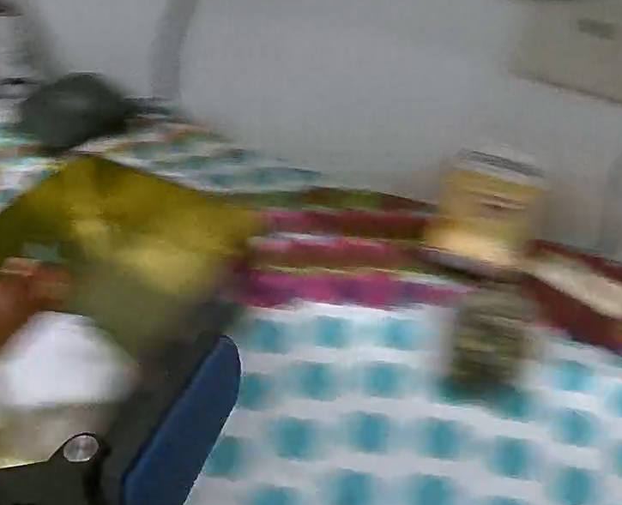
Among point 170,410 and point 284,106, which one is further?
point 284,106

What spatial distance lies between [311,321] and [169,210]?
111mm

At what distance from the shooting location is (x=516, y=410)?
24.8cm

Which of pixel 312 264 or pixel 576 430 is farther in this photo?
pixel 312 264

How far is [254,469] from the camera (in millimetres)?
227

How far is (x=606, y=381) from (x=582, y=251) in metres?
0.123

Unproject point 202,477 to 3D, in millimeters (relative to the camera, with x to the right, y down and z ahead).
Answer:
(-53, 102, 223)

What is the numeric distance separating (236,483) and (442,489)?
91 mm

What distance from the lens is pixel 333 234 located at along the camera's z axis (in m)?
0.361

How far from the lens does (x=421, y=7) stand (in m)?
0.312

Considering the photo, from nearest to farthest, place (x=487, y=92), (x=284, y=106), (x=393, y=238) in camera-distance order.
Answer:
(x=487, y=92) < (x=393, y=238) < (x=284, y=106)

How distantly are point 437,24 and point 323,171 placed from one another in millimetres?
155

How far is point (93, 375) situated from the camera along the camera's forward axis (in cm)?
20.4

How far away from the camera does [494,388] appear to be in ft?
0.850

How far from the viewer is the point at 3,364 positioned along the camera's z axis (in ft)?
0.658

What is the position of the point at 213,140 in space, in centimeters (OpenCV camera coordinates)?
(-8.7, -9.4, 44.6)

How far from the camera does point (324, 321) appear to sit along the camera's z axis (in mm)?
299

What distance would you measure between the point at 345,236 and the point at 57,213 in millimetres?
198

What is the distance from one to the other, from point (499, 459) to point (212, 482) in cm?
13.3

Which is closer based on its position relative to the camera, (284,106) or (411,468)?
(411,468)

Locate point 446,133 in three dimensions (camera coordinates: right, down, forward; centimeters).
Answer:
(9.4, -8.3, 35.4)

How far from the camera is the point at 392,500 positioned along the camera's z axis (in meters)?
0.214

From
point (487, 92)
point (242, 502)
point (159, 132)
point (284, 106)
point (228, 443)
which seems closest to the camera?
point (242, 502)
